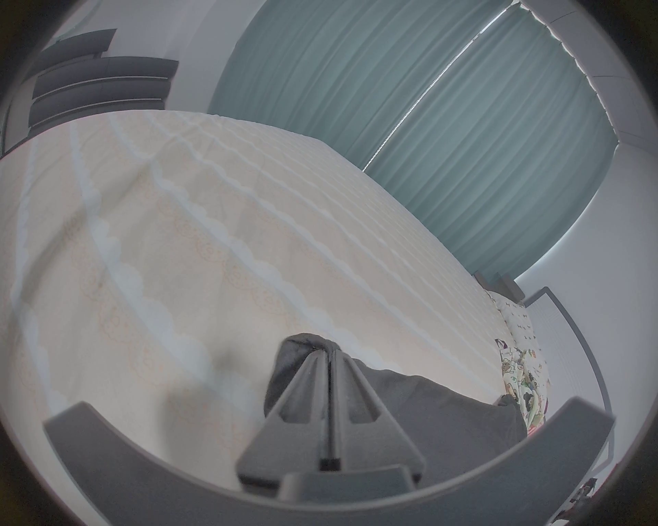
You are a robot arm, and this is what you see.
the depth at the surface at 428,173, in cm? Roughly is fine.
The surface at 428,173 lies at roughly 109 cm from the camera.
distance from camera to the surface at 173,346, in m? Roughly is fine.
From where the picture was taken, the surface at 173,346 is about 0.07 m away.
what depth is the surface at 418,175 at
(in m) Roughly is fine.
The surface at 418,175 is at a depth of 1.12 m.
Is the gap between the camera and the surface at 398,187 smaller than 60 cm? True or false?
false
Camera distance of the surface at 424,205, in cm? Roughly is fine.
The surface at 424,205 appears at a camera distance of 121 cm.
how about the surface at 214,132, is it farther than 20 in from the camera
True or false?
false
